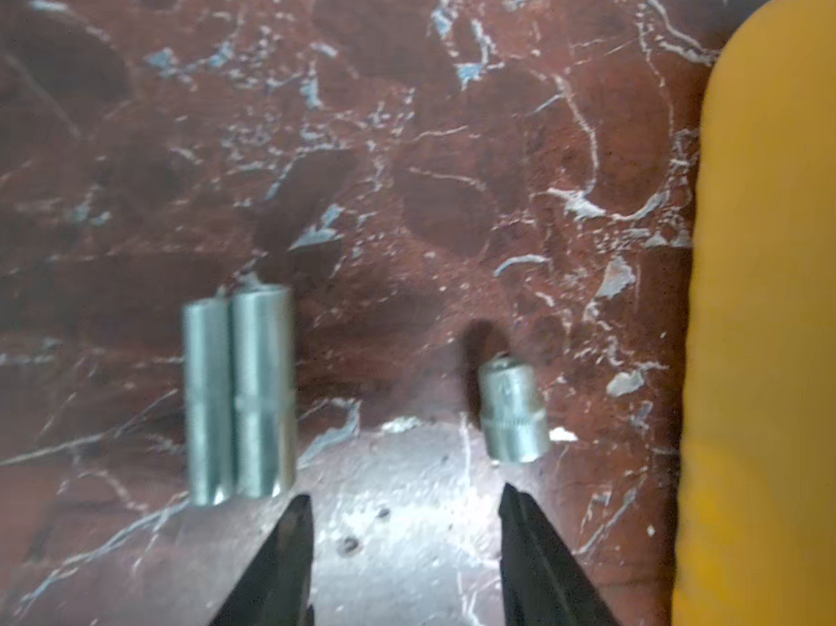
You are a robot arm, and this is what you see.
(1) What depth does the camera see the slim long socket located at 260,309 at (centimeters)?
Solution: 11.2 cm
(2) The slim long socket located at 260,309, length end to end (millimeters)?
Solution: 48 mm
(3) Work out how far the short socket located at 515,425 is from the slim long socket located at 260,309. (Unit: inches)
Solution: 3.0 in
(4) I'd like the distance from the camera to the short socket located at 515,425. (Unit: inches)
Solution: 5.2 in
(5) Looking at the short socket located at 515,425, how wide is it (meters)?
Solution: 0.017 m
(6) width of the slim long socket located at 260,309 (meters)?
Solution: 0.014 m
